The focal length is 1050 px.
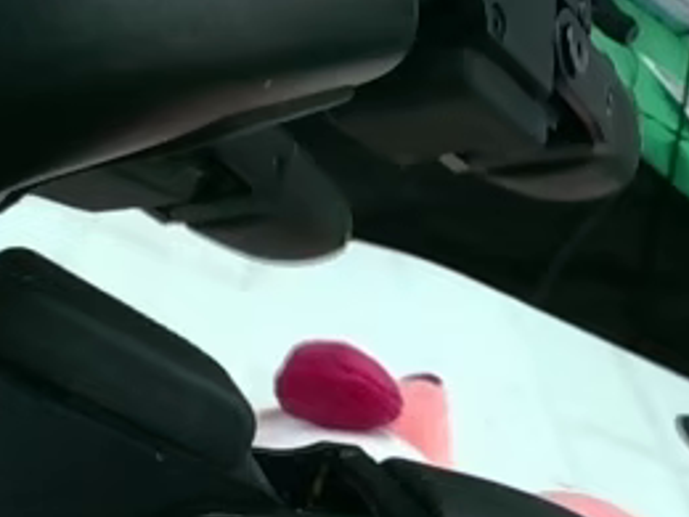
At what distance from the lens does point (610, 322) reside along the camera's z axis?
970 millimetres

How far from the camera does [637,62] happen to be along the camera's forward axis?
3.605 ft

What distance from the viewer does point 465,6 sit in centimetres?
11.7

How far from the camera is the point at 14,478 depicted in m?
0.091

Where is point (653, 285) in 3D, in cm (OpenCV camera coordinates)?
(28.8, 2.5, 95.9)

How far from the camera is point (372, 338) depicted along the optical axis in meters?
0.546

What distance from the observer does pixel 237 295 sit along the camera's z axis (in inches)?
20.14

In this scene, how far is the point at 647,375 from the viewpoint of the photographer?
0.706 metres

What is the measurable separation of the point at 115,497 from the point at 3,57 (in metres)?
0.047

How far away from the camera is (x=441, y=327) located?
1.971 feet

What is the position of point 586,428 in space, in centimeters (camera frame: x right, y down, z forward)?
(13.9, 9.7, 58.8)

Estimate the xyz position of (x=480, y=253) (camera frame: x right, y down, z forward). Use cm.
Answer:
(12.3, -0.4, 93.6)

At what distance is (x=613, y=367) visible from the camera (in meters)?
0.684
